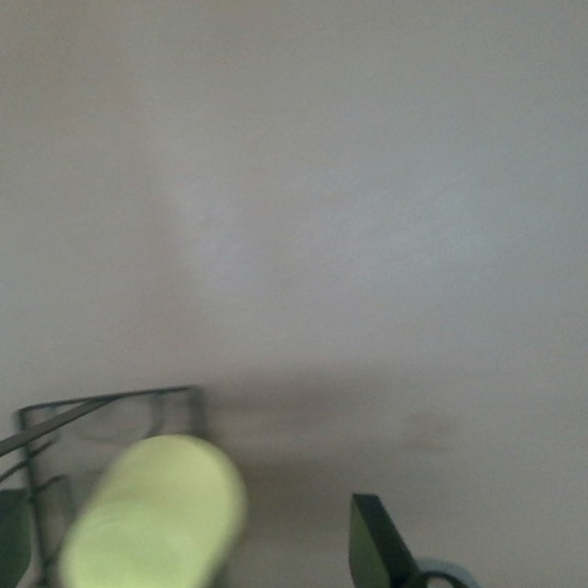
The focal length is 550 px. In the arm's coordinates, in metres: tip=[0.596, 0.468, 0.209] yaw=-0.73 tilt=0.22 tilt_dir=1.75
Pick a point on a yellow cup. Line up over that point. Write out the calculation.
Yellow cup: at (157, 530)
Spot straight below the gripper: (266, 400)
Offset right in the picture ≈ -0.025 m
Offset up in the picture ≈ -0.025 m
Picture right, in the arm's axes = (cos(yaw), sin(yaw)) = (cos(-0.73), sin(-0.73)) = (0.745, -0.667)
Picture up, in the arm's axes = (-sin(yaw), cos(yaw)) = (0.667, 0.745)
Move = offset right × picture right + offset up × picture up = -0.025 × (0.745, -0.667) + (-0.025) × (0.667, 0.745) = (-0.035, -0.002) m
New position = tip + move = (0.596, 0.468) + (-0.035, -0.002) = (0.561, 0.466) m
Length of the move = √((-0.035)² + (-0.002)²) = 0.035 m
Lined up before the move (within 0.02 m)? 0.035 ≥ 0.02, so no
